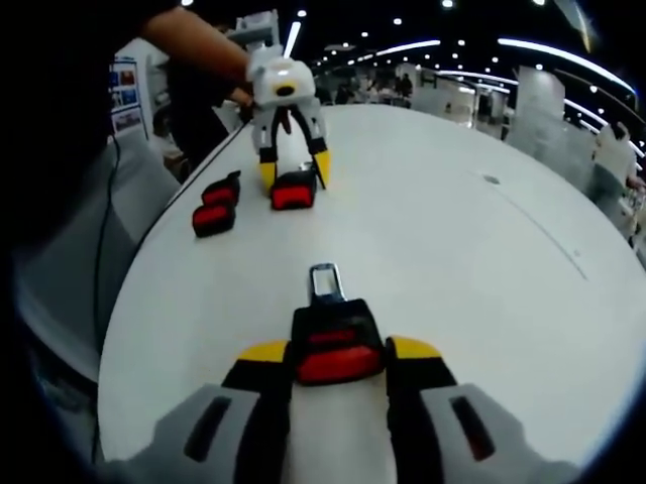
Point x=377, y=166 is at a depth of thirty-four centimetres.
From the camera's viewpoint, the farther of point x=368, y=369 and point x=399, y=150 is point x=399, y=150.
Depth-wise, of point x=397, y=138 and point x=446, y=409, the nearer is point x=446, y=409.
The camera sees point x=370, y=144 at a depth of forty-five centimetres.
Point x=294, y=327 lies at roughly eleven centimetres from the camera.
